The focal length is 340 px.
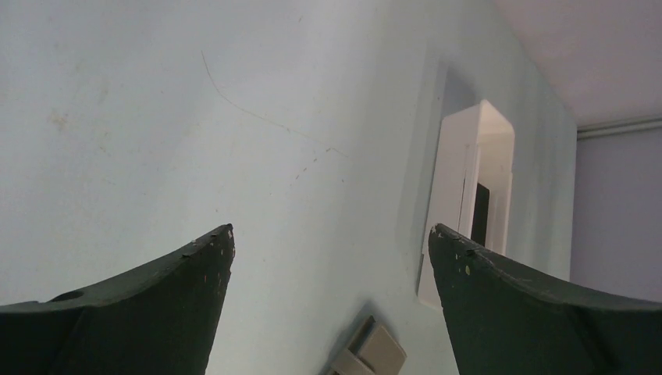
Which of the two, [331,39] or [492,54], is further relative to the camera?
[492,54]

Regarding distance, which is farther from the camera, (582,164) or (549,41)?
(582,164)

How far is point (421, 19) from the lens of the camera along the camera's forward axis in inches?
17.45

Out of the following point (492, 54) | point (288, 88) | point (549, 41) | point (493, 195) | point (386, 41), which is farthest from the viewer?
point (549, 41)

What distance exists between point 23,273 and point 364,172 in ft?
0.921

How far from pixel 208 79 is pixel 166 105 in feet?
0.128

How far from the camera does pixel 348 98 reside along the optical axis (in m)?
0.353

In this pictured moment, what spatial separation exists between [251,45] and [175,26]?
2.41 inches

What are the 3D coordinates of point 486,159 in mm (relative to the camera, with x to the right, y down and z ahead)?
(215, -40, 471)

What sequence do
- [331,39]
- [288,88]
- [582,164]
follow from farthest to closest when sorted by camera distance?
1. [582,164]
2. [331,39]
3. [288,88]

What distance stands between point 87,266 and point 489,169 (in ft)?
1.507

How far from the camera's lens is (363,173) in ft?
1.183

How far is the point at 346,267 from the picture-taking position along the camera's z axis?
13.35 inches

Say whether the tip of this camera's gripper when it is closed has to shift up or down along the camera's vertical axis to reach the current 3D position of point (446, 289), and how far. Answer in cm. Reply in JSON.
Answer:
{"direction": "down", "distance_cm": 1.8}

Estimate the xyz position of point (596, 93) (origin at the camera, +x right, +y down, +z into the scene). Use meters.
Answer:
(0.583, -0.210, 0.738)

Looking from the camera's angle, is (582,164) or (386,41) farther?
(582,164)

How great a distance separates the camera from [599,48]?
0.623 meters

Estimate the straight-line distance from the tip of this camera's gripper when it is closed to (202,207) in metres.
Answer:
0.142

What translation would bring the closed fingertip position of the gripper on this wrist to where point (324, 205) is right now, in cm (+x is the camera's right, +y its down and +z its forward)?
(-0.7, -0.3, 17.7)

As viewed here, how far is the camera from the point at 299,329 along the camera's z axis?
30.1cm

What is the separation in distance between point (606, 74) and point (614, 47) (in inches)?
3.24

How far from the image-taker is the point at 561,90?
750 millimetres

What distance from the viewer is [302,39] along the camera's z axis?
0.319 m

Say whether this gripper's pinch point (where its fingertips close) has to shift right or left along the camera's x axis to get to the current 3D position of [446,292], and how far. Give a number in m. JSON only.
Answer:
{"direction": "right", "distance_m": 0.044}

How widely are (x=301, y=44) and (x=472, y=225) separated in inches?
11.68

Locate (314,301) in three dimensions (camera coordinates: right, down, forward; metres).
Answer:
(-0.018, 0.105, 0.312)

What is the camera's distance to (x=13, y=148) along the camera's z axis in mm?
188
